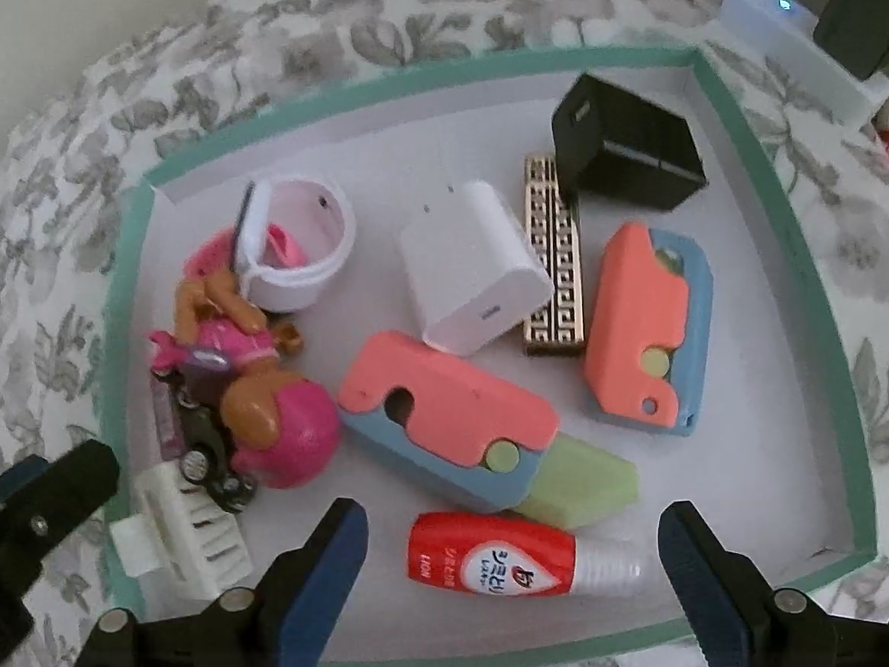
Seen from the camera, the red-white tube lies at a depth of 5 inches.
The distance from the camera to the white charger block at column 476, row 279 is 5 inches.
